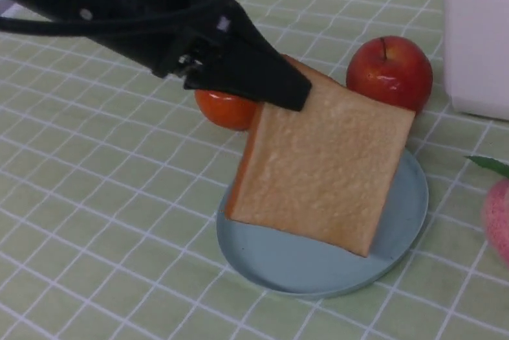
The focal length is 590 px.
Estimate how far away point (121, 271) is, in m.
0.536
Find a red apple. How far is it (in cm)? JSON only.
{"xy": [390, 68], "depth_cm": 52.1}
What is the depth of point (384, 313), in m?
0.447
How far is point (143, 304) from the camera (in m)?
0.507
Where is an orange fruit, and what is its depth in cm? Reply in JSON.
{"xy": [227, 109], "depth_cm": 58.0}
